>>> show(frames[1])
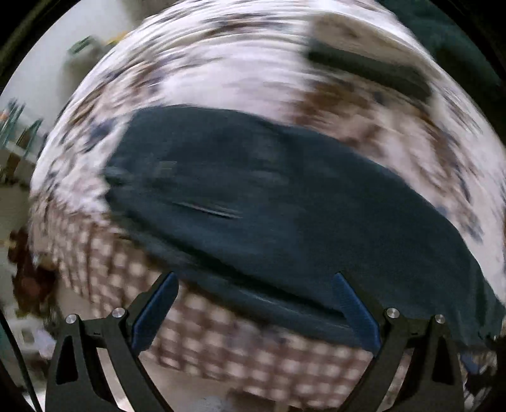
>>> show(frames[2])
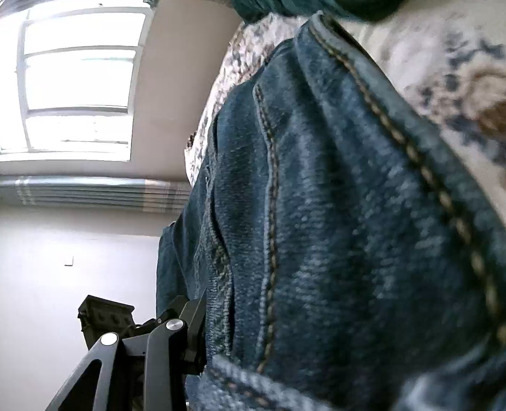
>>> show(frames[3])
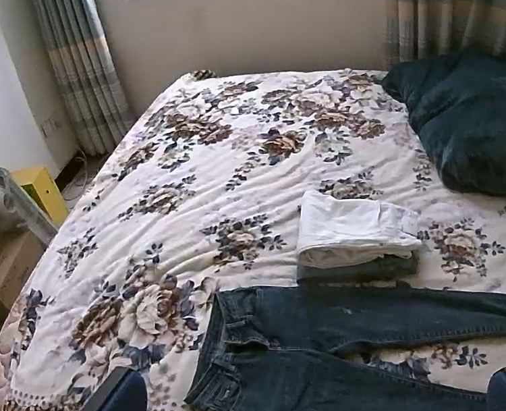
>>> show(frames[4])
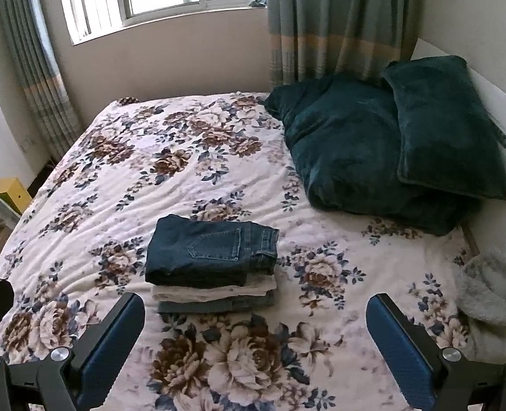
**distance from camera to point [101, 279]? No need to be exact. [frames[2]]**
1695 mm

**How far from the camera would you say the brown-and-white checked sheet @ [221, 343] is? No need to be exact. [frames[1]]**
189 mm

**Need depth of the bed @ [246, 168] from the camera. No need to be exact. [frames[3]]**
1457 mm

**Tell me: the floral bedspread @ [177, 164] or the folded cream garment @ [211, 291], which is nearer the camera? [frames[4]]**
the folded cream garment

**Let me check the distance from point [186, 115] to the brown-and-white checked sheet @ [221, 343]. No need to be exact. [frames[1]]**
287 mm

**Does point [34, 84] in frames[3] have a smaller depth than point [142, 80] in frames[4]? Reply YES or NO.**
NO

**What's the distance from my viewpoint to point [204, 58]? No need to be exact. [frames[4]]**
1667 mm

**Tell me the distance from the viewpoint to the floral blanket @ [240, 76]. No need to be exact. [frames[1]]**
269 mm

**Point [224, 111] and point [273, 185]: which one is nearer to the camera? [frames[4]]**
point [273, 185]

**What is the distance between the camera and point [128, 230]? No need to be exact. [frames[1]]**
210 mm

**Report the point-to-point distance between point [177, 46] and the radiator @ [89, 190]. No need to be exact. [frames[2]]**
1488 mm

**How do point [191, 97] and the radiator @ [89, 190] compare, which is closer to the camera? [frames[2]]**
point [191, 97]

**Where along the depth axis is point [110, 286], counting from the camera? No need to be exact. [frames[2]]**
1702 mm

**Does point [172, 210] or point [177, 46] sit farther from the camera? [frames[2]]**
point [172, 210]

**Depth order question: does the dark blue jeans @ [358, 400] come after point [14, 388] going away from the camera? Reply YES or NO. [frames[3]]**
NO

